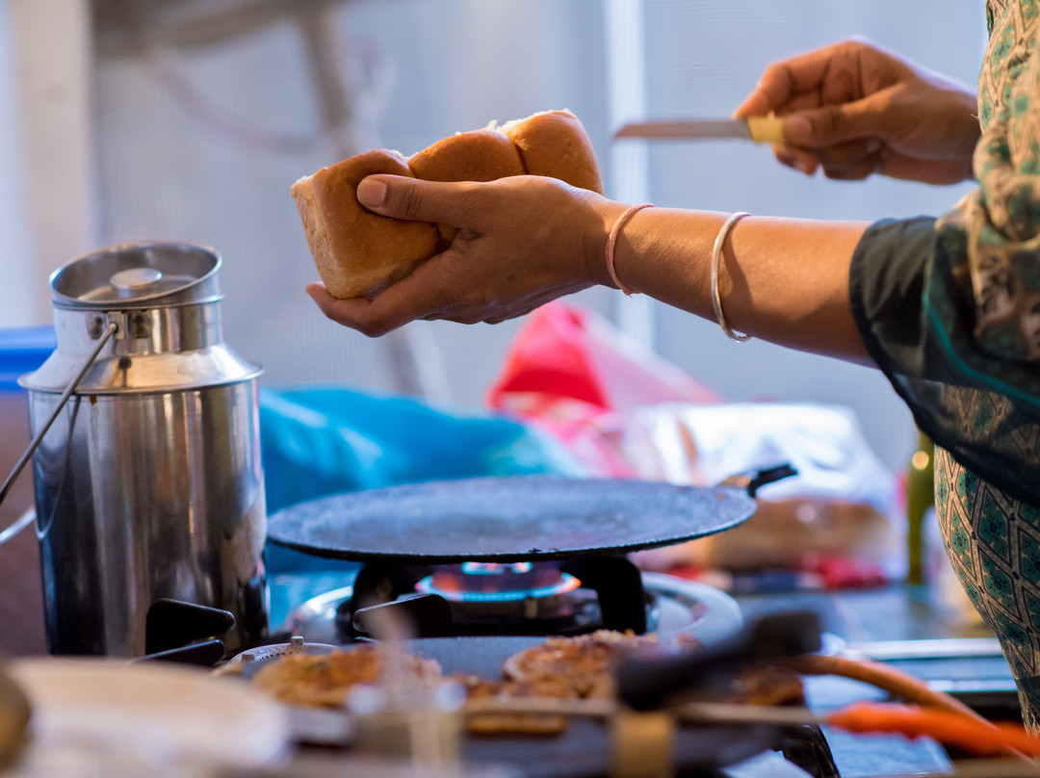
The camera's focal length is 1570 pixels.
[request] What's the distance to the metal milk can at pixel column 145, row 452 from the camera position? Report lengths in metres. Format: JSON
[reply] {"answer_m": 0.930}
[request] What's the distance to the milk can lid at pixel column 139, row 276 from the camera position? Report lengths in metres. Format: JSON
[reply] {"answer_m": 0.958}
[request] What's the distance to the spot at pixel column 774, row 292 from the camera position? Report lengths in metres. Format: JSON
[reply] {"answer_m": 0.833}
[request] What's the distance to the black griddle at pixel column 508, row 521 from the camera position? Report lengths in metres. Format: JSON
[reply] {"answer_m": 1.067}
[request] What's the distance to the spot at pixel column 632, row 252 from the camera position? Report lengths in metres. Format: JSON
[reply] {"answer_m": 0.901}
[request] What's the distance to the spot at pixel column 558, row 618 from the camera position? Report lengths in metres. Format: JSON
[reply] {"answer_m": 1.041}
